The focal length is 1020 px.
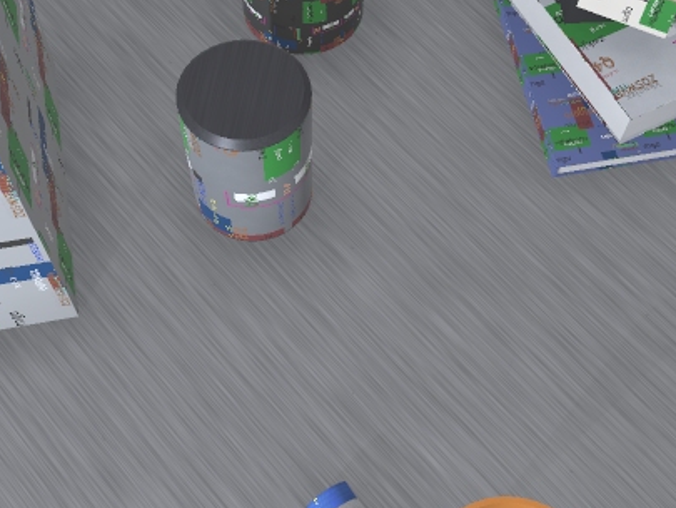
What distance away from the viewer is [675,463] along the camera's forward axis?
577 mm

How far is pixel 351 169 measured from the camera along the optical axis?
2.176 ft

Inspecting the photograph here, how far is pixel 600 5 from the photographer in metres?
0.627

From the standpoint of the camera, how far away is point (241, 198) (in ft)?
1.924

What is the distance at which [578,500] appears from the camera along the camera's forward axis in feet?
1.859

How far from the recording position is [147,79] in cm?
69.3

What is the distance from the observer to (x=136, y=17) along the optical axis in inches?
28.21

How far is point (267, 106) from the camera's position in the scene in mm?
551

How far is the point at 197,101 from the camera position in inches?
21.71

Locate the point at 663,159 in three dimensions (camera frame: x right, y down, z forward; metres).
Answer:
(0.215, -0.062, 0.671)
